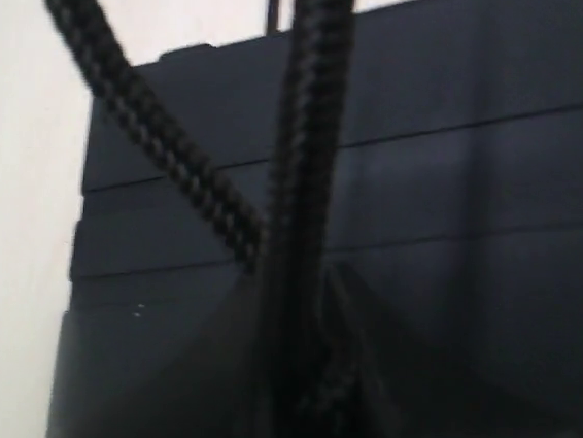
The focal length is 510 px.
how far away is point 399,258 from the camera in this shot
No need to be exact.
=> 16 cm.
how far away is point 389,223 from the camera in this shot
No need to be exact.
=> 17 cm.
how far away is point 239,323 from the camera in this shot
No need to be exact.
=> 9 cm.
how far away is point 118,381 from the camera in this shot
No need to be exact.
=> 19 cm.
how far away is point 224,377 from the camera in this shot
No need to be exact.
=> 7 cm.
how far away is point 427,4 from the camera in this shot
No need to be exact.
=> 19 cm.
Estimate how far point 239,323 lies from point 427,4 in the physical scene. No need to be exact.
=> 15 cm.
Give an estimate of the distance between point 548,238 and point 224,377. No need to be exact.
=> 12 cm.
